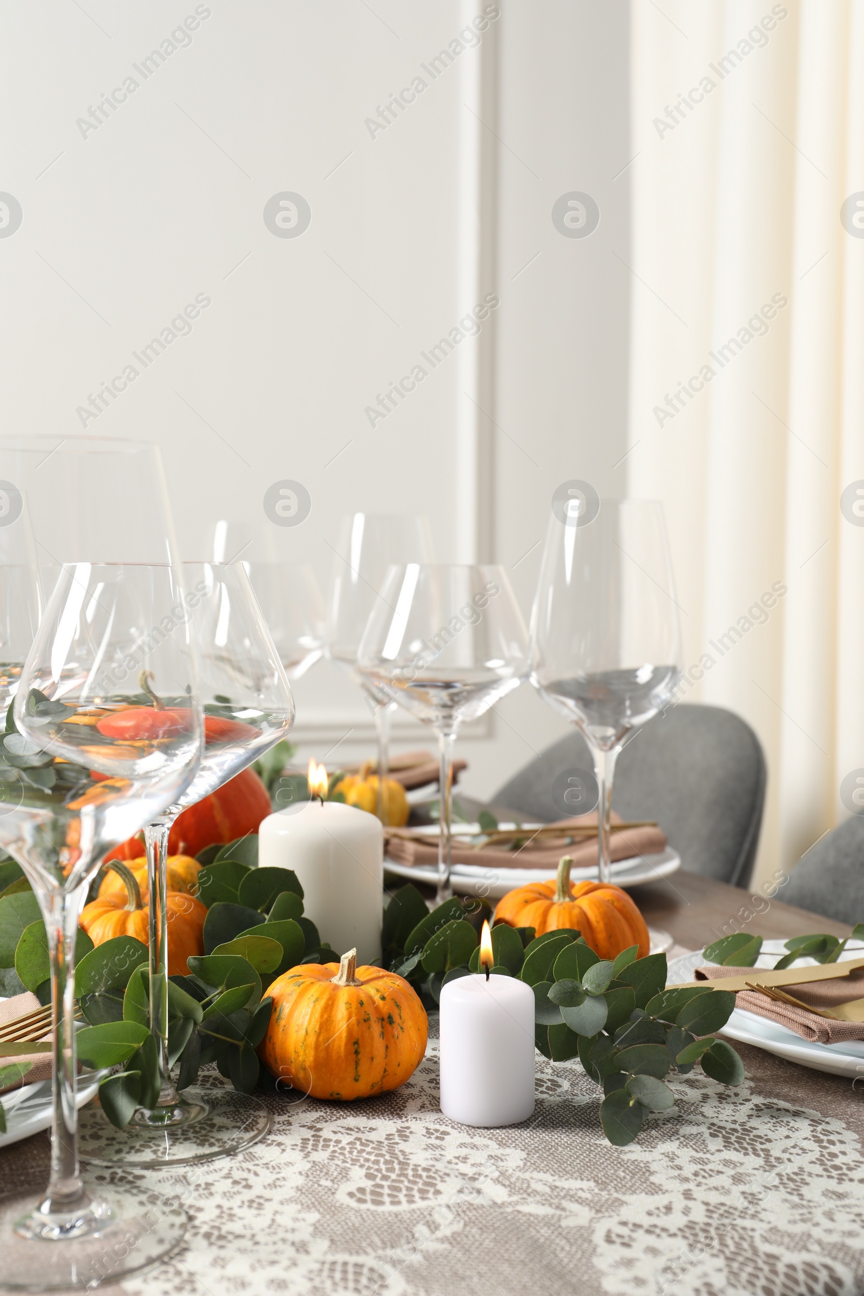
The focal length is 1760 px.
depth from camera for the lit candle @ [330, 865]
99.6 centimeters
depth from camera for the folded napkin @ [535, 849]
125.6 centimeters
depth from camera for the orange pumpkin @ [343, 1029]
85.0 centimeters
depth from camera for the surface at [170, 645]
75.4 centimeters
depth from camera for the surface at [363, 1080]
85.7 centimeters
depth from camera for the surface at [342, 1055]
85.2 centimeters
